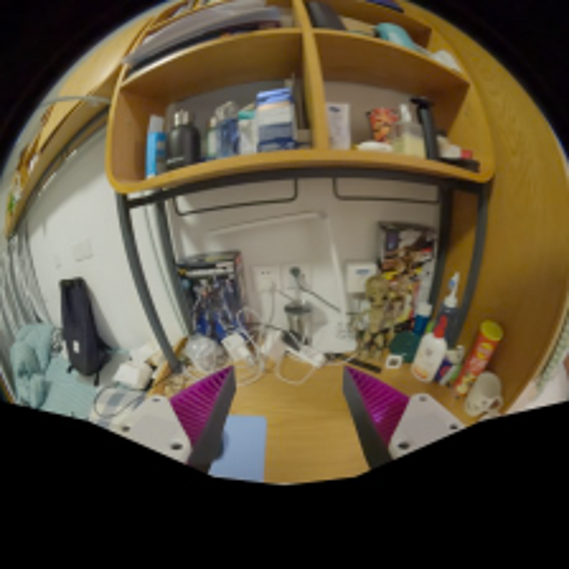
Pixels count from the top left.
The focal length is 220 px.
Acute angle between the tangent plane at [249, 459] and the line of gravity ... 89 deg
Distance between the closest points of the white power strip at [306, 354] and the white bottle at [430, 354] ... 25.0 cm
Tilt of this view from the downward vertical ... 64 deg
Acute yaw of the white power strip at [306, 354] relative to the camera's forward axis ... 47 deg
